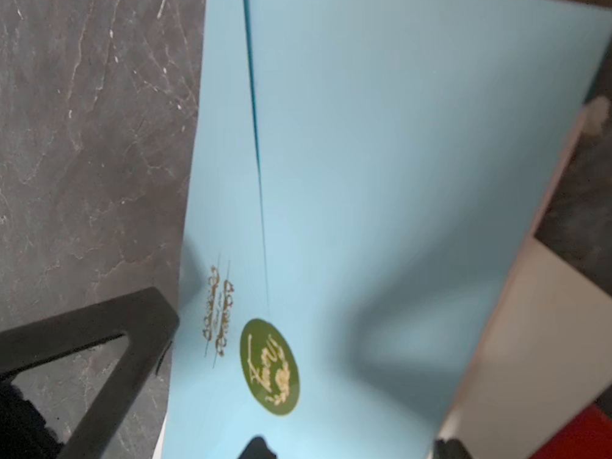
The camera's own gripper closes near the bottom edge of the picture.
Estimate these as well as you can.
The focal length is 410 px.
<question>Gripper vs the light blue envelope in the camera picture: move up or move down to point straight at it?</question>
<answer>Up</answer>
<question>How far apart are the fingertips and the dark green seal? Measure in inches.</question>
<answer>2.6 inches</answer>
<question>L/R offset to the light blue envelope from the tips? Measure in inches.</question>
<answer>0.3 inches right</answer>
<question>The light blue envelope — how far ahead of the fingertips along the approach axis? Measure in inches.</question>
<answer>1.5 inches</answer>
